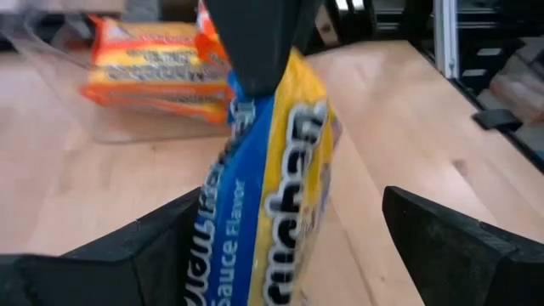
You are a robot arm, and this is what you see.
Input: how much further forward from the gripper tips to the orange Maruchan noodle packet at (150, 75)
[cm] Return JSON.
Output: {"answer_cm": 14.5}
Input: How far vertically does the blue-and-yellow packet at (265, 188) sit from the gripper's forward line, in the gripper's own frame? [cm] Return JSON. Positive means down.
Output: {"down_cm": -2.2}
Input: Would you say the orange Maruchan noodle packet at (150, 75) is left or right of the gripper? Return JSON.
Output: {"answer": "left"}
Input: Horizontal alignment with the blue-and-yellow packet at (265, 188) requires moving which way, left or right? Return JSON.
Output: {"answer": "left"}
